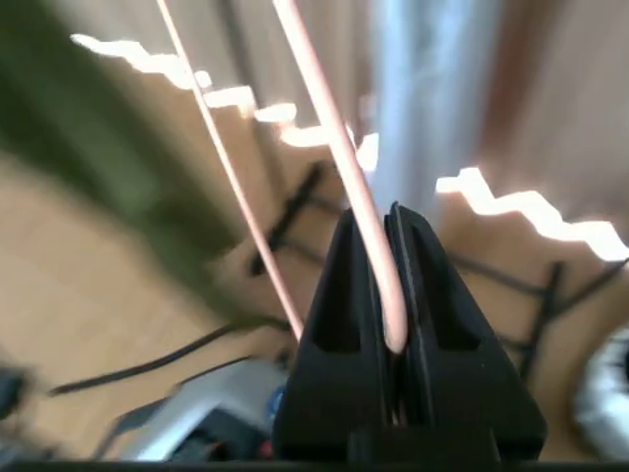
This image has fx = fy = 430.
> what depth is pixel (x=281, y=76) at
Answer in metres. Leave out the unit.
1.252
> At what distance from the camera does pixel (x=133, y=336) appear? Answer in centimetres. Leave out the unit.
114.9
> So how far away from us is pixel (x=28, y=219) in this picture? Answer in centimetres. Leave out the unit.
134.4
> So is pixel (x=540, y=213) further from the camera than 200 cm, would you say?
no
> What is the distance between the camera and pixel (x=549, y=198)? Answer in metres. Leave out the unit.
1.098
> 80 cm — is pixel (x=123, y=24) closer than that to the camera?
no
